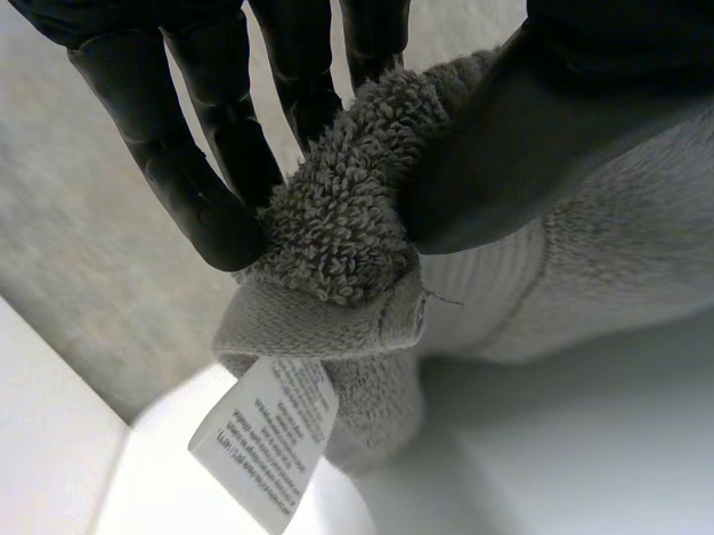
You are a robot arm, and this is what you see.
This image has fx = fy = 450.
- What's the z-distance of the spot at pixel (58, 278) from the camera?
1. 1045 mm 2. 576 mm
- 2
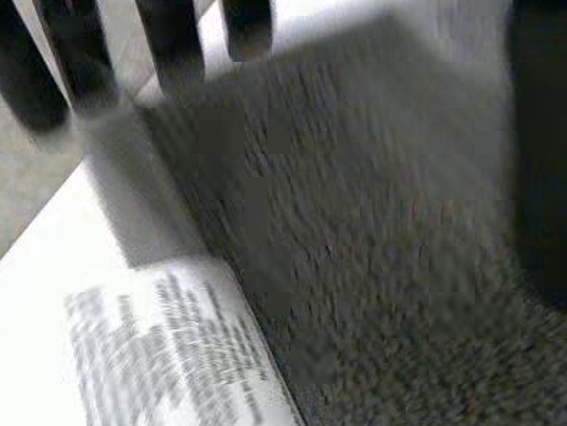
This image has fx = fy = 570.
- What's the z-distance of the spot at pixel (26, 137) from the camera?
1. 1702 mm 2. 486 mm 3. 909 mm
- 2
